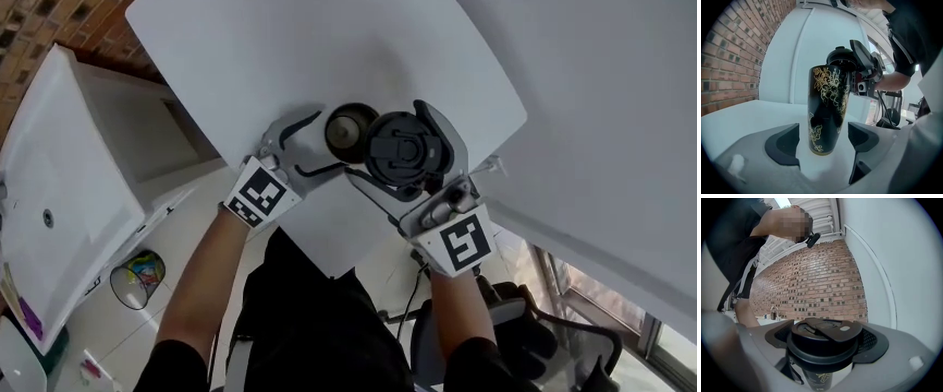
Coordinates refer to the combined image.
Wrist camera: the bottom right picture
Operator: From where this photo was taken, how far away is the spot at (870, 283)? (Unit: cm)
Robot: 47.9 centimetres
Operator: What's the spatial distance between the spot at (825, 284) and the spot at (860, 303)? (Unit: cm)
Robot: 52.1 centimetres
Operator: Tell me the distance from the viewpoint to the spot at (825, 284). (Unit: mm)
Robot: 786 millimetres
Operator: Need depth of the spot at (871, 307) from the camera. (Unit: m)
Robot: 0.496 metres
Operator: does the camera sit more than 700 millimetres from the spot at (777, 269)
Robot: yes
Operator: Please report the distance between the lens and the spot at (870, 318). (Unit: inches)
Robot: 19.5 inches
